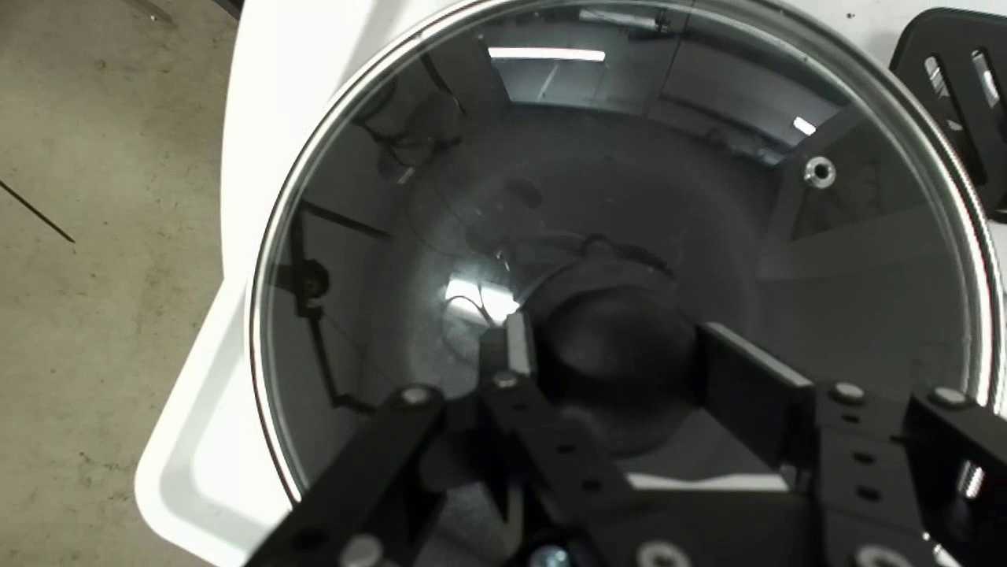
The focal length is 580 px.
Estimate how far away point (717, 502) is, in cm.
9.4
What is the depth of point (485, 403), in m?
0.120
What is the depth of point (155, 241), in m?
1.053
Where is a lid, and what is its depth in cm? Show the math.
Pixel: (665, 146)
Opposite edges: (257, 268), (959, 166)
Size in pixels = √((959 − 257)² + (268 − 166)²) = 709 px
True size ≈ 22.7 cm
Distance = focal length × true size / size in pixels = 580 × 22.7 / 709 = 18.6 cm
